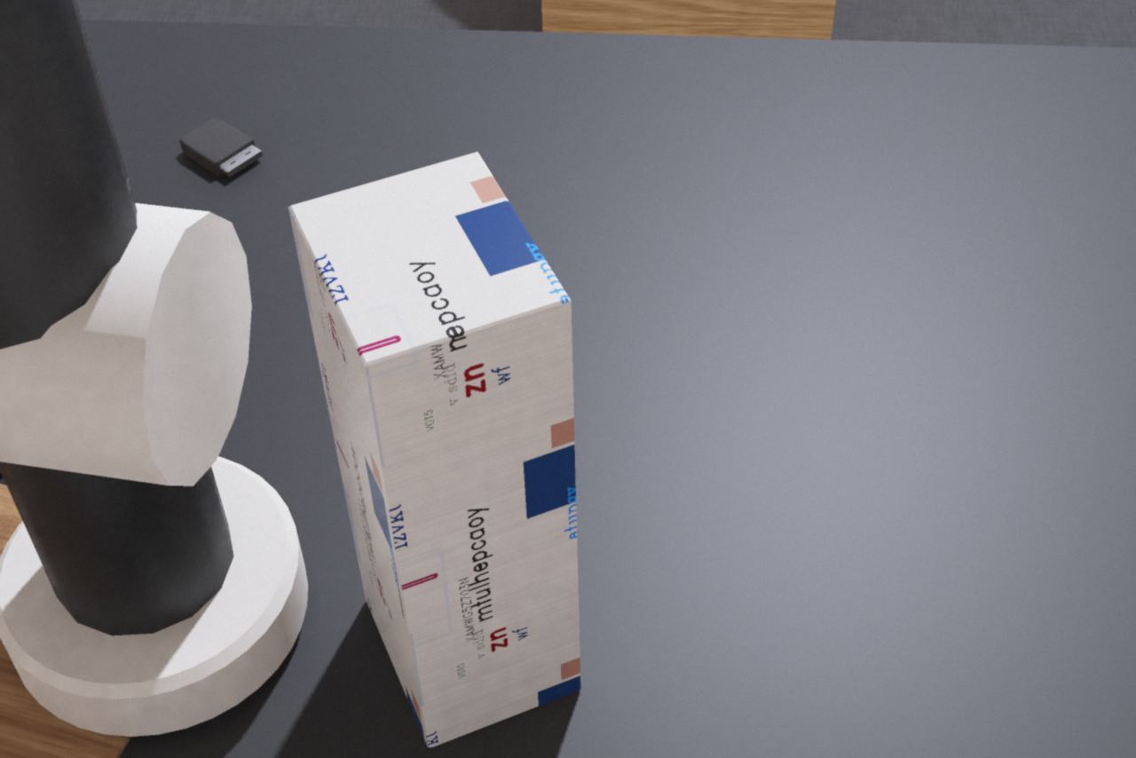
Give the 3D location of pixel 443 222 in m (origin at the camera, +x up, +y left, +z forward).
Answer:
(0.049, 0.039, 0.489)

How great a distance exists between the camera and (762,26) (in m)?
2.322

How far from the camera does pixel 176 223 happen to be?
1.647 feet

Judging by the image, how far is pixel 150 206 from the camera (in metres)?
0.517

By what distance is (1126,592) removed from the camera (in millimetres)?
650

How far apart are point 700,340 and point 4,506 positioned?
32.4 cm

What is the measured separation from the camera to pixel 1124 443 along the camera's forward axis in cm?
70.5

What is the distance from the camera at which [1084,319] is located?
29.83 inches

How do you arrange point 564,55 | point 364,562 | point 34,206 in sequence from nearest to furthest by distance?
point 34,206, point 364,562, point 564,55

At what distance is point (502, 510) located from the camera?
0.522 metres

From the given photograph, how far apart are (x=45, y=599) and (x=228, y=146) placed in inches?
12.29

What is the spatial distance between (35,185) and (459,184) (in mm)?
129

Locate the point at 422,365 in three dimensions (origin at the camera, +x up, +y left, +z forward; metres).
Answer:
(0.004, 0.042, 0.458)

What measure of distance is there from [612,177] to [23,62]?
1.466 ft

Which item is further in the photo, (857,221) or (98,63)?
(98,63)

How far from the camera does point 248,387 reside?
73.8cm

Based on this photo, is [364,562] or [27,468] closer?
[27,468]
